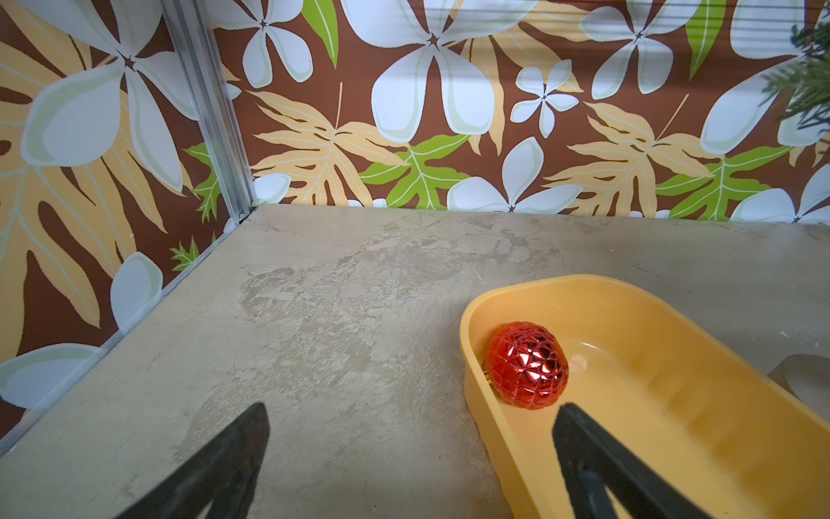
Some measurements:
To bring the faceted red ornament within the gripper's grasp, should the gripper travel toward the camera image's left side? No
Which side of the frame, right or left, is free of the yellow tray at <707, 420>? Left
